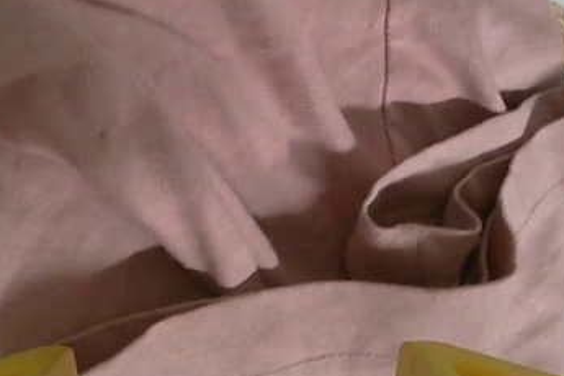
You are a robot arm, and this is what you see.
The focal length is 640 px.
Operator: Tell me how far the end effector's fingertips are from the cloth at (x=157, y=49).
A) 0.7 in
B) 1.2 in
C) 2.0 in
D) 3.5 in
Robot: D) 3.5 in
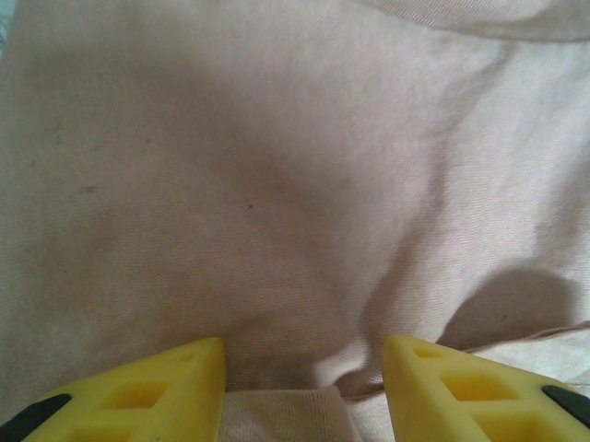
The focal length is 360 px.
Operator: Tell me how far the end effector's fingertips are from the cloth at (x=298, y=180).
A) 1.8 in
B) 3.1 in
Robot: A) 1.8 in
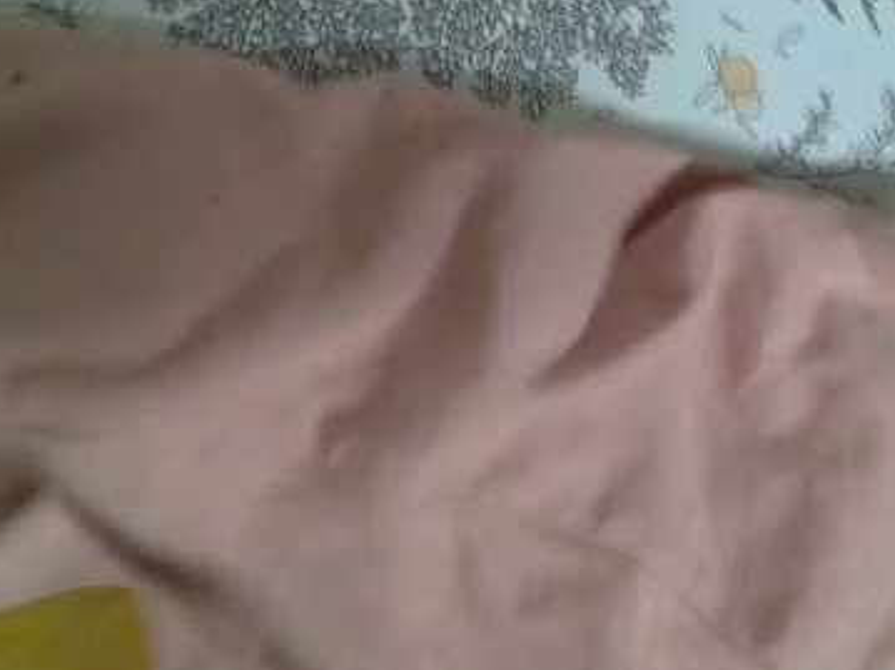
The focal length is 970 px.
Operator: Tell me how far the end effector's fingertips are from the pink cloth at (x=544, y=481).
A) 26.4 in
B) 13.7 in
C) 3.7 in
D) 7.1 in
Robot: C) 3.7 in
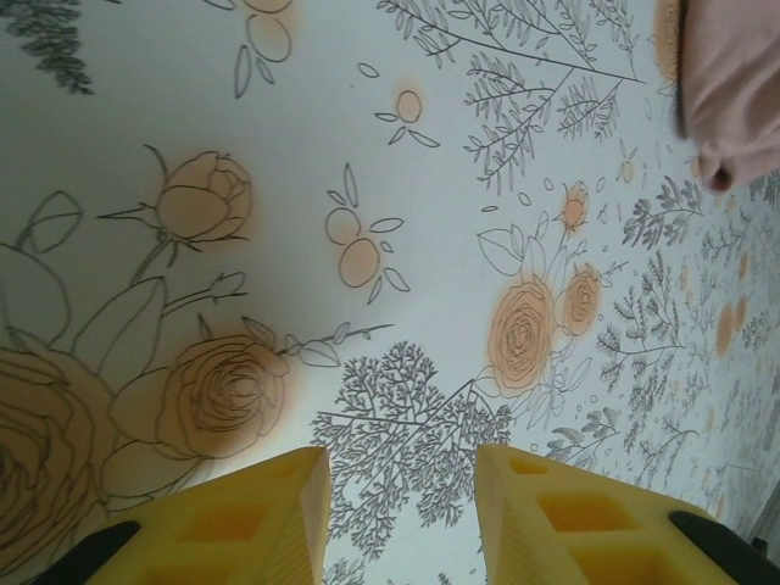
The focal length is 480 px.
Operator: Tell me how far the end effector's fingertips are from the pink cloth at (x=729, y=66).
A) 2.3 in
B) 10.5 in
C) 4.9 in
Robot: B) 10.5 in
